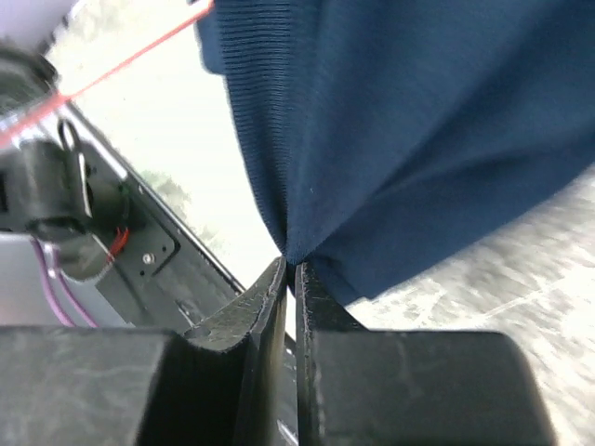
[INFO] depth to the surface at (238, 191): 43 cm.
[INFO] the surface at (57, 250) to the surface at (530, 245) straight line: 53 cm.
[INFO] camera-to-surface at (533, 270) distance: 36 cm.
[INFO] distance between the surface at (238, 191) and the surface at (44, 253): 27 cm.
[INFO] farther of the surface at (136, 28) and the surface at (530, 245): The surface at (136, 28).
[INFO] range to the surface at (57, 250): 44 cm.
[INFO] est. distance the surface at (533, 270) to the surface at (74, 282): 53 cm.
